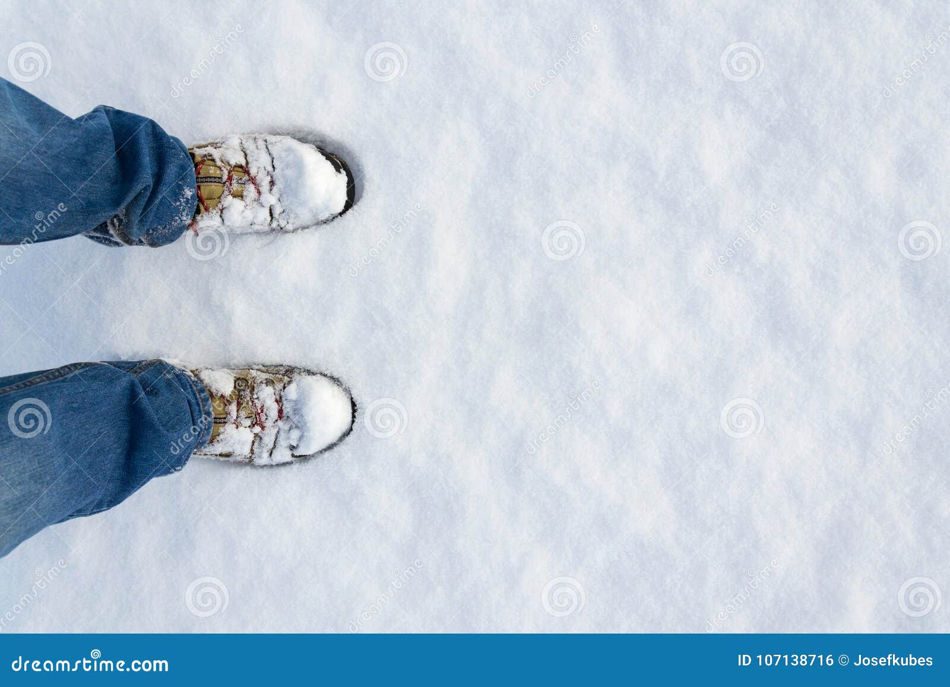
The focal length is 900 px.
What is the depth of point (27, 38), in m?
1.075
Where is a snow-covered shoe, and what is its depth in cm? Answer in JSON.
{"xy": [274, 412], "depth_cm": 100.5}
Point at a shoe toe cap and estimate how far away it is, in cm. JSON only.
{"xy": [319, 412], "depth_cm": 101.8}
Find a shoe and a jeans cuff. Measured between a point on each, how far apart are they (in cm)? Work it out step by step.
Shoe: at (268, 185), depth: about 100.1 cm
Jeans cuff: at (197, 415), depth: about 91.2 cm
Difference across the image: about 25.4 cm
Depth difference = 100.1 - 91.2 = 8.9 cm
Distance = sqrt(difference across the image^2 + depth difference^2) = sqrt(25.4^2 + 8.9^2) = 26.9 cm
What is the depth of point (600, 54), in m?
1.071
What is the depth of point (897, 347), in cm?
106.8
